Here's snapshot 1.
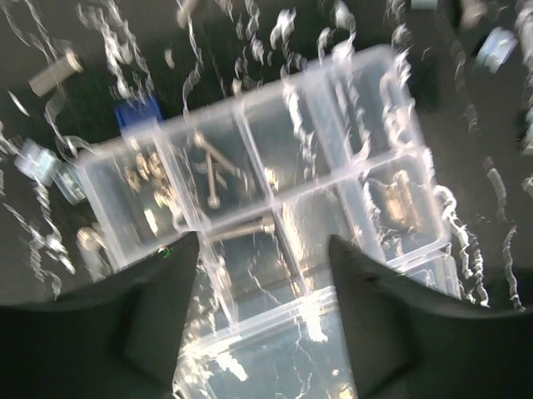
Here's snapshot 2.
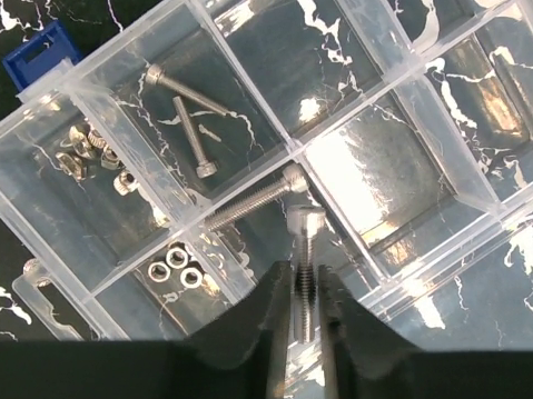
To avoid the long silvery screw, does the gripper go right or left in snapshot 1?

left

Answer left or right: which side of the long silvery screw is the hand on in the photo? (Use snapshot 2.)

right

